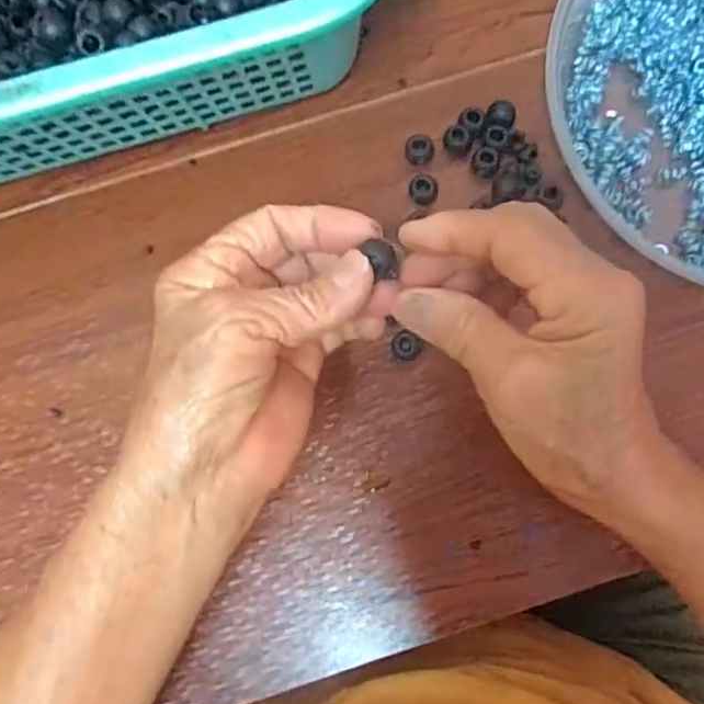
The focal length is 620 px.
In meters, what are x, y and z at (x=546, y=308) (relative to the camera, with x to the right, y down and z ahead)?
(0.063, -0.014, 0.195)

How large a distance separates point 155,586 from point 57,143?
22.5cm

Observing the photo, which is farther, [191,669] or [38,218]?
[38,218]

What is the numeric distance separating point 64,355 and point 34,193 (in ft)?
0.295

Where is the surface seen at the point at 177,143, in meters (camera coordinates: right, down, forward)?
(-0.093, -0.114, 0.366)

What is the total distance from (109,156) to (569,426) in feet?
0.944

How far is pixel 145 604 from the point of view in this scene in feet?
0.751

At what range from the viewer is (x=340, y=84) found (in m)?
0.356

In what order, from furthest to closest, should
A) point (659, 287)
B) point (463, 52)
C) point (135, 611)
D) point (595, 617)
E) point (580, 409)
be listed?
1. point (595, 617)
2. point (463, 52)
3. point (659, 287)
4. point (135, 611)
5. point (580, 409)

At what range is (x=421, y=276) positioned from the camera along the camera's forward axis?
0.817ft

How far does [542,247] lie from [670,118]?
0.190 meters

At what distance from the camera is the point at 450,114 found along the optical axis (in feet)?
1.155

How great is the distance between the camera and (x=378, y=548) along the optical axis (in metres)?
0.321

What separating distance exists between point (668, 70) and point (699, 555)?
25.6 centimetres

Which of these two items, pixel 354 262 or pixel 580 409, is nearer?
pixel 580 409

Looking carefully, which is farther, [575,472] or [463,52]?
[463,52]

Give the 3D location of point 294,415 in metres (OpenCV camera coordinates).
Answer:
(-0.021, 0.025, 0.245)

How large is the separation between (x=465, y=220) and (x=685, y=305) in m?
0.166

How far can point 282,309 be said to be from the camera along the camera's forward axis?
0.225 m

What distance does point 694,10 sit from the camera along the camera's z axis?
12.53 inches

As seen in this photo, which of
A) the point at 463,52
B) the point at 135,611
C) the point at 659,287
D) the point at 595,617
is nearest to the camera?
the point at 135,611

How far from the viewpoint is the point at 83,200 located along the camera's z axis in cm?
35.8

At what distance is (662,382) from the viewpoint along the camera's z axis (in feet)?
1.012
